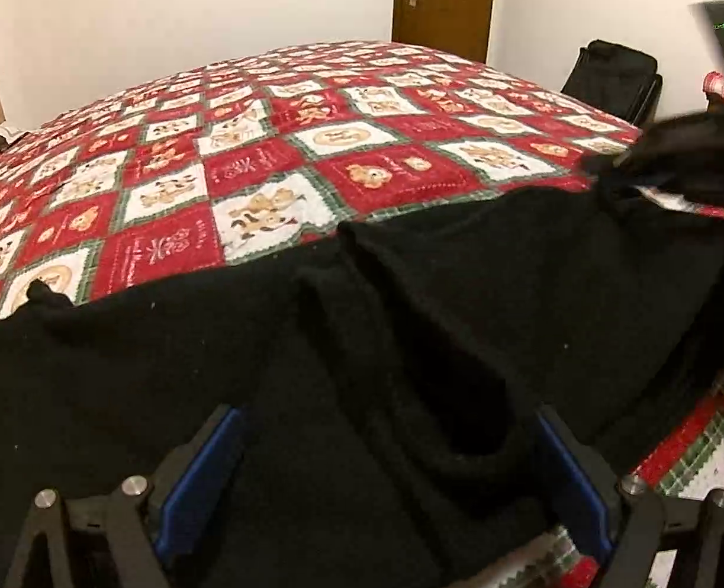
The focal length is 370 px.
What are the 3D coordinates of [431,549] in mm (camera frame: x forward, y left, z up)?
(83, -19, -73)

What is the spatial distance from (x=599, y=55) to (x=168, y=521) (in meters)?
2.57

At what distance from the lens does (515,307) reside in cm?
12.7

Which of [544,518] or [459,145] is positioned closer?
[544,518]

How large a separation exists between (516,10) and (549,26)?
361 mm

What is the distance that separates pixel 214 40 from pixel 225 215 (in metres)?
2.12

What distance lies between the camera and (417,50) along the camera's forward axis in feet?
2.83

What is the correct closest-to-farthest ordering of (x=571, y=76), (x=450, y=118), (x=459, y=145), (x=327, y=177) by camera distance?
(x=327, y=177) < (x=459, y=145) < (x=450, y=118) < (x=571, y=76)

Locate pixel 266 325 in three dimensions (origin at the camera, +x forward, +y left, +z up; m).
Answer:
(0.131, 0.035, -0.011)

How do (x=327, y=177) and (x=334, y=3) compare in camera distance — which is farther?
(x=334, y=3)

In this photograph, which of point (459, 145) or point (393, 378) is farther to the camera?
point (459, 145)

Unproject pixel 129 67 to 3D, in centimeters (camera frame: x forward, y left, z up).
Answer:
(142.0, 132.3, 128.2)

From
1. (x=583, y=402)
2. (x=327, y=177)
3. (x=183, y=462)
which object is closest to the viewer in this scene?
(x=183, y=462)

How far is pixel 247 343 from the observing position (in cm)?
12.6

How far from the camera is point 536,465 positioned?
0.291 ft

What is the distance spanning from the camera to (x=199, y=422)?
0.11 m

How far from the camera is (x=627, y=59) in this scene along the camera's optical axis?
1.34 metres

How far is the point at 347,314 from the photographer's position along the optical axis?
12.2cm

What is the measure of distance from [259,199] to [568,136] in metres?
0.37

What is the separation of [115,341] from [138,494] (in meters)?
0.08

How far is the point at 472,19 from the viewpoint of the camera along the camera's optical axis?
209.5 centimetres

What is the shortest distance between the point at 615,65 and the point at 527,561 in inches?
95.77

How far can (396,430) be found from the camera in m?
0.10
